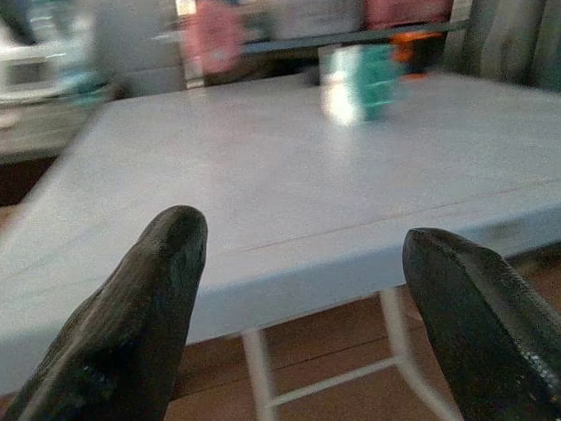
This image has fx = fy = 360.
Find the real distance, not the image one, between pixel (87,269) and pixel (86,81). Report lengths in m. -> I'd say 0.746 meters.
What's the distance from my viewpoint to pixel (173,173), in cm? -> Maybe 40.0 centimeters.
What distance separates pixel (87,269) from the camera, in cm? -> Pixel (87,269) sits about 25.1 centimeters away.
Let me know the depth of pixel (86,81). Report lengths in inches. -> I'd say 32.8 inches.
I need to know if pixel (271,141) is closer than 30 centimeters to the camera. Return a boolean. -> false
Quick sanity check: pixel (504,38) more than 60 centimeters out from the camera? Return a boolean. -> true
